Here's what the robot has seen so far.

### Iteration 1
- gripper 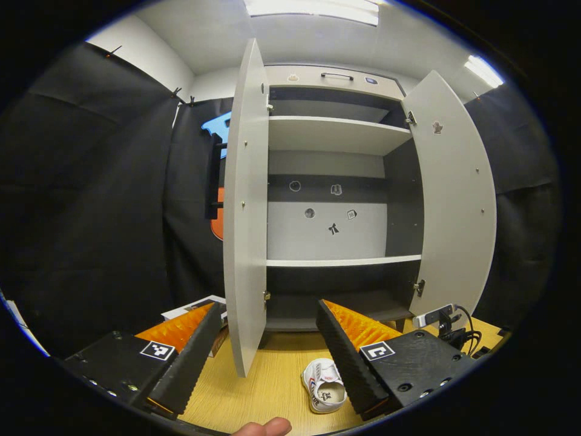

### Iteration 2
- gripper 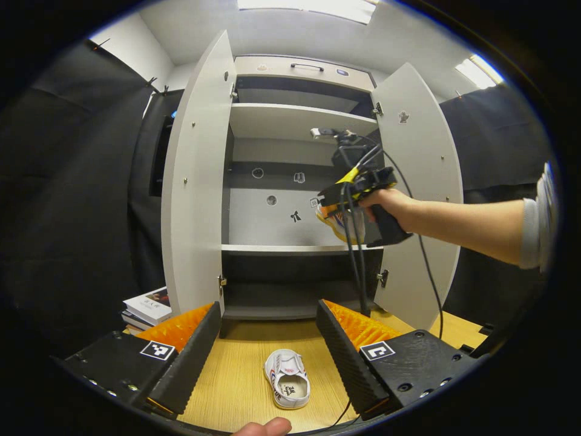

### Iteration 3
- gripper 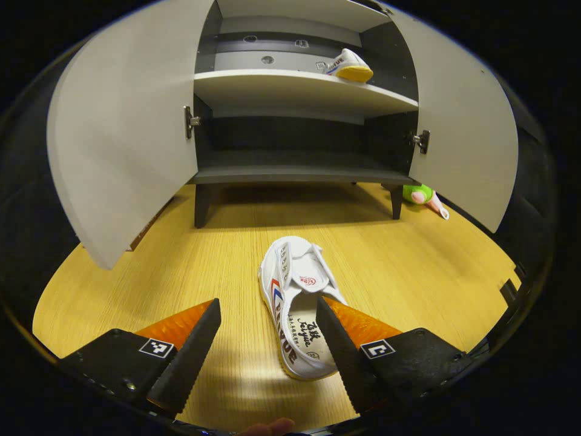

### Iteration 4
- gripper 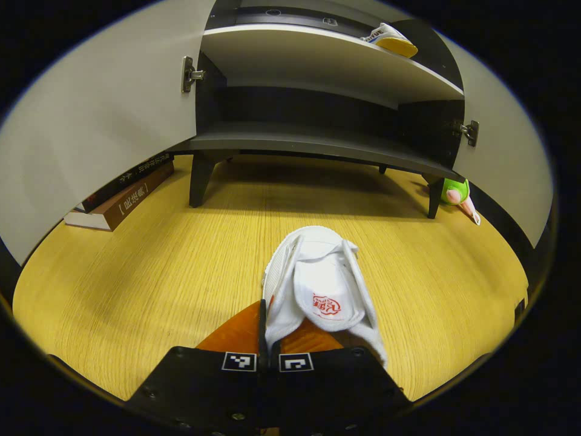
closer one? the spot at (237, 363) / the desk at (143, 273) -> spot at (237, 363)
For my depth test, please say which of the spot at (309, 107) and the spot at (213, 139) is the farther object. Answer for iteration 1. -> spot at (309, 107)
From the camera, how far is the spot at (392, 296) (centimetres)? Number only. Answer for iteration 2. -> 43
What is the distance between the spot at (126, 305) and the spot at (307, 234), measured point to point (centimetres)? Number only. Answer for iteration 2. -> 73
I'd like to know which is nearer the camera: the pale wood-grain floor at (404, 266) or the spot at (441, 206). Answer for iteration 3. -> pale wood-grain floor at (404, 266)
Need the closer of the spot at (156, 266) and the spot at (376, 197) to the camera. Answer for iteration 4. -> spot at (156, 266)
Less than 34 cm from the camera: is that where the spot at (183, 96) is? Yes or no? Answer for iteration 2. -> yes
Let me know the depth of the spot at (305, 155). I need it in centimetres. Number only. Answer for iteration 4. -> 55
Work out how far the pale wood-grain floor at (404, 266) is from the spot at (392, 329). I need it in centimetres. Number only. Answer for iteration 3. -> 24
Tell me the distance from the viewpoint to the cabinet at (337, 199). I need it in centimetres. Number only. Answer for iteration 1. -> 75
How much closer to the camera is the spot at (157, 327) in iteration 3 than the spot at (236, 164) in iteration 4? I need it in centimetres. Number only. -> 37
